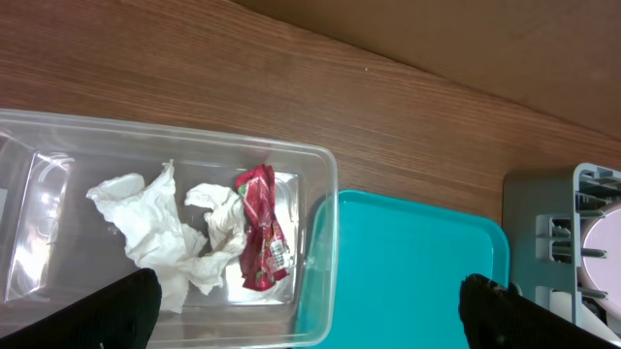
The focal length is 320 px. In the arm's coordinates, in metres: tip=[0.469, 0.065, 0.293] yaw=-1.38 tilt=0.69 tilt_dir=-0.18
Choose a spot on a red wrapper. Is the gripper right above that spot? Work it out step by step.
Red wrapper: at (264, 256)
Spot straight below the gripper: (243, 246)
Error right in the image ≈ 0.023 m
Error up in the image ≈ -0.011 m
Image right, in the arm's axes = (cos(yaw), sin(yaw)) = (cos(-1.38), sin(-1.38)) = (0.190, -0.982)
Image up, in the arm's axes = (-sin(yaw), cos(yaw)) = (0.982, 0.190)
Move = error right · image right + error up · image up = 0.023 · (0.190, -0.982) + (-0.011) · (0.982, 0.190) = (-0.006, -0.025) m
Target = tip + move = (0.469, 0.065) + (-0.006, -0.025) = (0.463, 0.040) m
Distance to move = √((-0.006)² + (-0.025)²) = 0.026 m
Lined up (within 0.02 m)? 0.026 ≥ 0.02, so no
